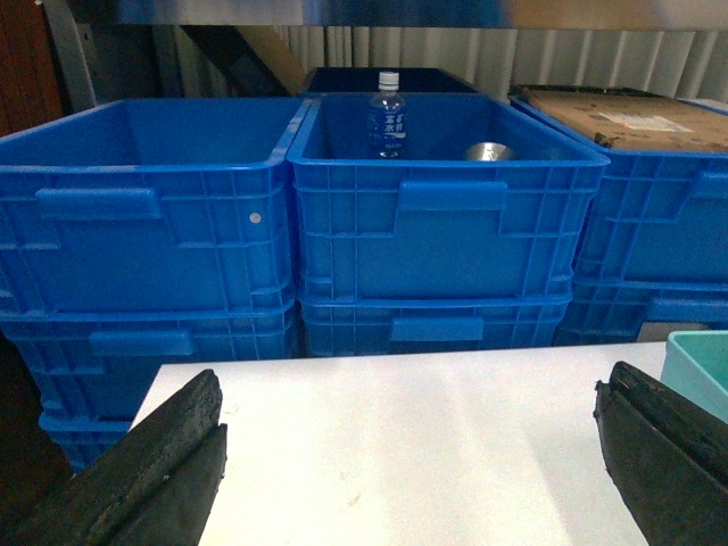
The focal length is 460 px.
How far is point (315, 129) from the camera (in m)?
0.627
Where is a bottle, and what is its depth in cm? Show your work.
Position in the image: (387, 113)
Opposite edges: (369, 115), (405, 115)
Apparent span = 405 - 369 = 36 px
Real span ≈ 5.7 cm
Depth = focal length × real span / apparent span = 460 × 5.7 / 36 = 72.8 cm
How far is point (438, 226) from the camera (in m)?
0.467
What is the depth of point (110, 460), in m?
0.072
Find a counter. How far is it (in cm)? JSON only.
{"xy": [398, 444], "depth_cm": 40.9}
